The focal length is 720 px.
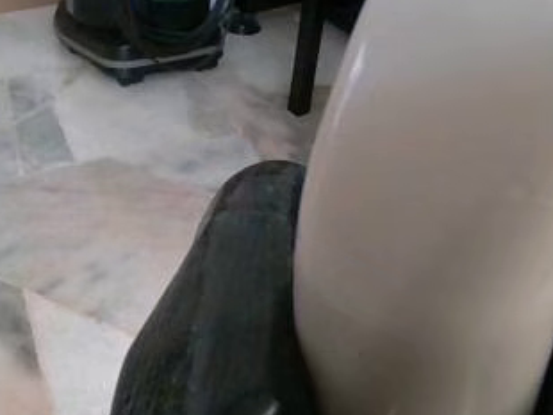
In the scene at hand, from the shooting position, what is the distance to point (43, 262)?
3.428 feet

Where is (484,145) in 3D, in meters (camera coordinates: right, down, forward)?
(0.023, -0.007, 0.079)

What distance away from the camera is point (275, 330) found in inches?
2.43

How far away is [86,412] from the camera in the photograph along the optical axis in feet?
2.87

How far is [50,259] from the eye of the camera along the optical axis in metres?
1.05

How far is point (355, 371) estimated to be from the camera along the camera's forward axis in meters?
0.06

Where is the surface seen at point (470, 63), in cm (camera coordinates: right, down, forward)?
(2.1, -1.6, 7.9)

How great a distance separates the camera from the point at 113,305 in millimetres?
1000

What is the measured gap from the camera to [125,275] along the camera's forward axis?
104.4cm

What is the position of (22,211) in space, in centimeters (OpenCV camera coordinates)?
(-38.9, 0.5, 111.9)

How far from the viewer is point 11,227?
1.09 meters

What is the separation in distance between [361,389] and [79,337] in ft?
3.09

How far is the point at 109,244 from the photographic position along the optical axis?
1084 mm
